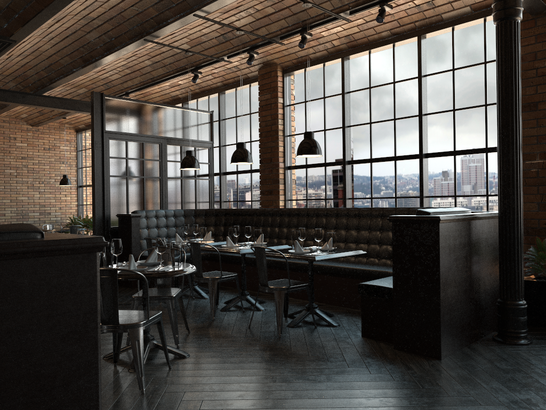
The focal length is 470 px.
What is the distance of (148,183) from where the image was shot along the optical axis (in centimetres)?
814

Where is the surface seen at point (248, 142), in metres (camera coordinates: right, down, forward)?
(-0.44, -1.13, 8.62)

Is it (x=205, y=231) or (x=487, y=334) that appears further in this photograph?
(x=205, y=231)

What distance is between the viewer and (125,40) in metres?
6.44

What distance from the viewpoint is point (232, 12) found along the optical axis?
19.5 ft

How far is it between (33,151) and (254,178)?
7.68m

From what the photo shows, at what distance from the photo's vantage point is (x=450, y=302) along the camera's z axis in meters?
3.92

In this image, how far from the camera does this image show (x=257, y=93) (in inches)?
332

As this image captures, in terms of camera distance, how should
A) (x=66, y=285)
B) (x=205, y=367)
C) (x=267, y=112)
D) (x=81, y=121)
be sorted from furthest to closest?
(x=81, y=121), (x=267, y=112), (x=205, y=367), (x=66, y=285)

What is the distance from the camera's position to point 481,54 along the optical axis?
223 inches

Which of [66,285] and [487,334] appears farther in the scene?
[487,334]

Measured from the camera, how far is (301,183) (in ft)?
25.3

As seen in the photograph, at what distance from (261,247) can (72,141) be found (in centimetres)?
1094

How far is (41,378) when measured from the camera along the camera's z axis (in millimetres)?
1647

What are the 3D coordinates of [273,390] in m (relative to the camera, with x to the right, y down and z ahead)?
(0.00, 1.26, 3.22)

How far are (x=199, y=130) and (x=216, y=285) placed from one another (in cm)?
436

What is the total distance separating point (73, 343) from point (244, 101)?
7.37m

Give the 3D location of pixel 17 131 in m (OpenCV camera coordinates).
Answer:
(-6.84, -1.96, 12.64)

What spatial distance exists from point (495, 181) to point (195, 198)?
5.20 m

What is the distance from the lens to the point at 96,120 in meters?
7.50

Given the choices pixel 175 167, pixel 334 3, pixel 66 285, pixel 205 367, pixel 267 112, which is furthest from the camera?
pixel 175 167

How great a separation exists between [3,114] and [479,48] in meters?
11.2

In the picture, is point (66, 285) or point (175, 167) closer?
point (66, 285)
